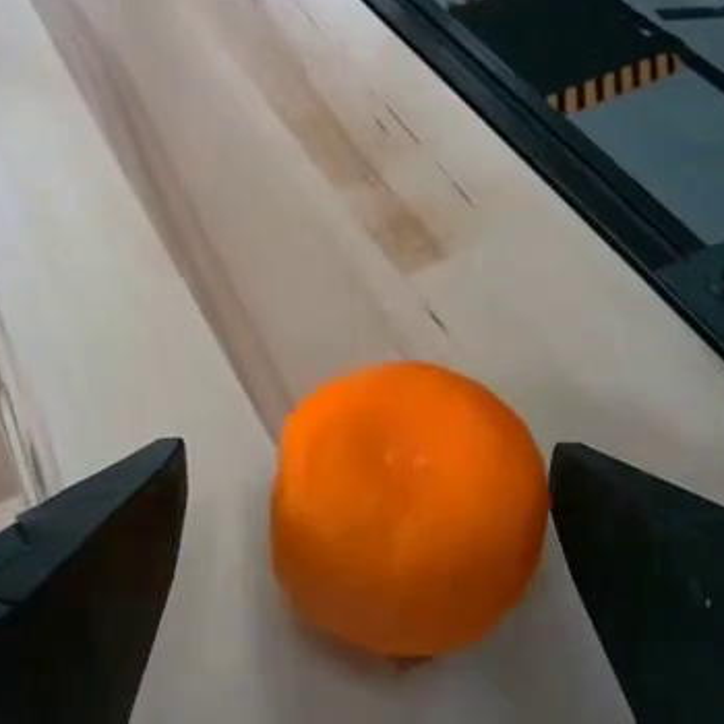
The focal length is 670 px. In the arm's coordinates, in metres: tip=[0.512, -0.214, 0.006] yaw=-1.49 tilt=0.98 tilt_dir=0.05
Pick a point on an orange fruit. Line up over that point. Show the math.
Orange fruit: pixel (410, 503)
Spot straight below the gripper: (382, 474)
Error right in the picture ≈ 0.002 m
Error up in the picture ≈ -0.012 m
Picture right, in the arm's axes = (cos(yaw), sin(yaw)) = (cos(-1.49), sin(-1.49)) = (0.081, -0.997)
Picture up, in the arm's axes = (-sin(yaw), cos(yaw)) = (0.997, 0.081)
Move = error right × picture right + error up × picture up = 0.002 × (0.081, -0.997) + (-0.012) × (0.997, 0.081) = (-0.012, -0.003) m
Target = tip + move = (0.512, -0.214) + (-0.012, -0.003) = (0.500, -0.217) m
Distance to move = √((-0.012)² + (-0.003)²) = 0.012 m
Lined up before moving (within 0.02 m)? 0.012 < 0.02, so yes
